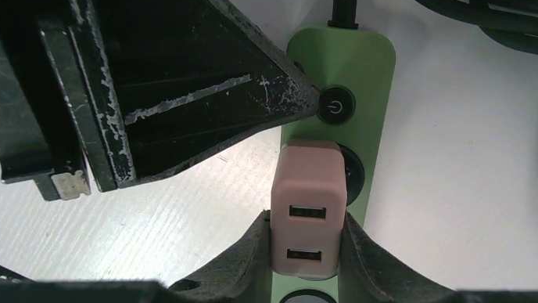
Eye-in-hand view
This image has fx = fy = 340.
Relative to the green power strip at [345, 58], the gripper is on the left.
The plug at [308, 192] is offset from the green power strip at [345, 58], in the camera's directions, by 1 centimeter left, 5 centimeters down and 2 centimeters back.
